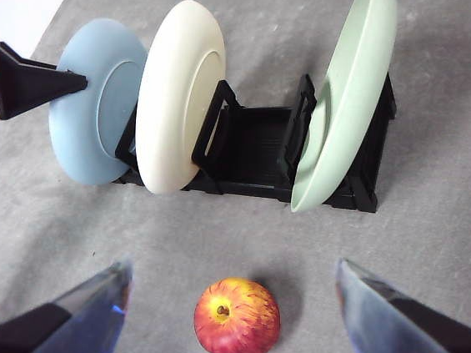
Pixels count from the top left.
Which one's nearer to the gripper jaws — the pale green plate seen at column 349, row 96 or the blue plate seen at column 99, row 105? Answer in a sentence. It's the pale green plate.
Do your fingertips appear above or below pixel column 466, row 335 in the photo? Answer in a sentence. The fingertips appear above pixel column 466, row 335 in the photo.
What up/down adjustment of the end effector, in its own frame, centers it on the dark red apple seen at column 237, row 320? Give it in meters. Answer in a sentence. Shift 0.137 m down to line up.
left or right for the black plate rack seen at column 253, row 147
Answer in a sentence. It's right for the black plate rack seen at column 253, row 147.
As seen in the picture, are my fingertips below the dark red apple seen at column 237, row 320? No.
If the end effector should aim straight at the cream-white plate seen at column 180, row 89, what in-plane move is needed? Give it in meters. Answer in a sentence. Shift it 0.046 m to the left and 0.040 m up.
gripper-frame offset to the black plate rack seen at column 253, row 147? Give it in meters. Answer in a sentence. The fingertips will meet the black plate rack seen at column 253, row 147 after a gripper-frame move of 0.023 m to the right, 0.038 m down and 0.334 m forward.
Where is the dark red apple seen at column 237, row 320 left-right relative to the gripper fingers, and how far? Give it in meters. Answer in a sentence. It comes to 0.002 m to the right.
